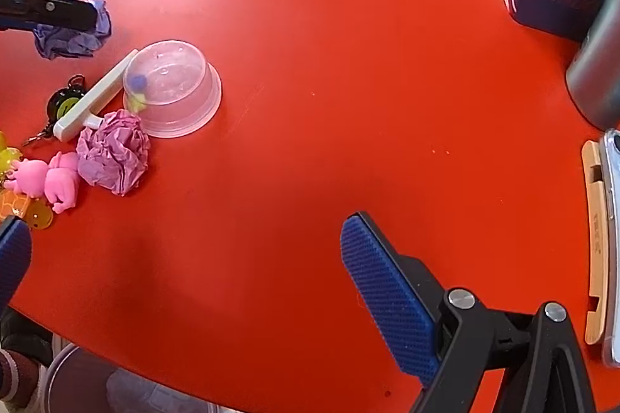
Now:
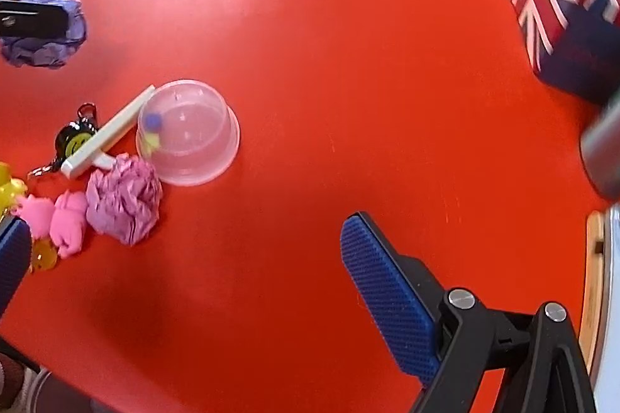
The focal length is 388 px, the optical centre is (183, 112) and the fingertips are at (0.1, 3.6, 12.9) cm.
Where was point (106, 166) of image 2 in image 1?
[95, 125]
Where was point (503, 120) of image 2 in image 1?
[485, 62]
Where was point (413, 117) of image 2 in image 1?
[392, 63]
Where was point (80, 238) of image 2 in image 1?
[74, 195]
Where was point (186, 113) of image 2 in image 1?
[169, 71]
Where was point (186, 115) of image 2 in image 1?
[169, 72]
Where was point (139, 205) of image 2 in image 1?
[126, 152]
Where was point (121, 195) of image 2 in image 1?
[108, 144]
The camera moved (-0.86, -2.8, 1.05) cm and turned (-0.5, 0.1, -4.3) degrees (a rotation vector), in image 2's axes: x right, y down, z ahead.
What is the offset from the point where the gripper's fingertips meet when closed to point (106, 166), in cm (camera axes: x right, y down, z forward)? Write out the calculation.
Same point in image 1: (95, 125)
Lens distortion: small
Corrected for the turn = (95, 125) rotated by (0.5, -0.1, 4.3) degrees = (94, 115)
Shift in y = 115 − 166 = -51 px
Pixels from centre = 115 − 112 = 3 px
Depth = (focal length × move down − pixels from centre × move ahead) / shift = (388 × (-2.8) − 3 × 1.05) / (-51) = (-1086.4 − 3.15) / (-51) = -1089.55 / (-51) = 21.4 cm
Right of the camera = (x − centre x) × depth / focal length = (106 − 183) × 21.4 / 388 = -4.2 cm
Down from the camera = (y − centre y) × depth / focal length = (166 − 112) × 21.4 / 388 = 3.0 cm
From the fingertips = (right, down, depth) − fingertips = (-4.2, 3.0, 21.4) − (0.1, 3.6, 12.9) = (-4.3, -0.6, 8.5) cm
Between the fingers? no
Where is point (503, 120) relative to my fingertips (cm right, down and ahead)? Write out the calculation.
Same point in image 1: (485, 62)
Lens distortion: too large to triangulate
Depth by eye ≈ 19.8 cm
Right of the camera ≈ 22.0 cm
Down from the camera ≈ 0.5 cm
From the fingertips = (right, down, depth) − fingertips = (22.0, 0.5, 19.8) − (0.1, 3.6, 12.9) = (21.9, -3.1, 6.9) cm
Between the fingers? no
